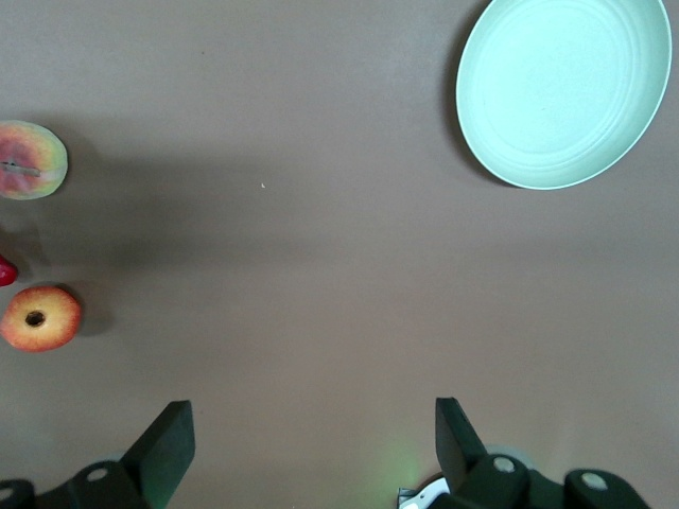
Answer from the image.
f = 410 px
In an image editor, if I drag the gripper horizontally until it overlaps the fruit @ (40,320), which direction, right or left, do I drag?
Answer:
left
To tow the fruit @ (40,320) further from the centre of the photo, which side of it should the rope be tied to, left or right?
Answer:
left
